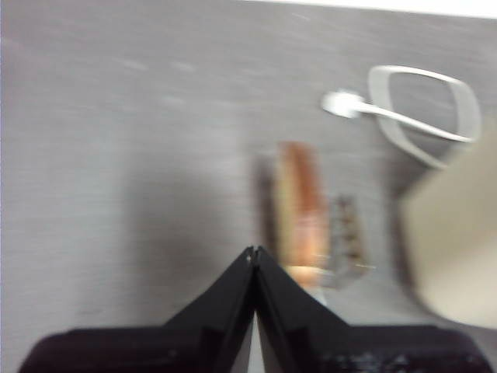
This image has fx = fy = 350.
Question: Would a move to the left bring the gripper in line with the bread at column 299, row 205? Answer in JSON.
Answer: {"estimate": false}

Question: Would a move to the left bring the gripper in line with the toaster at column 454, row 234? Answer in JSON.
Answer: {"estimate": false}

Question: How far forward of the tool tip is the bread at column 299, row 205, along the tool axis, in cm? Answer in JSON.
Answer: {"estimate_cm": 11.8}

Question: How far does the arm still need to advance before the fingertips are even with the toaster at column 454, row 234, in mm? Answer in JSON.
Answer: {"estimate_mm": 170}

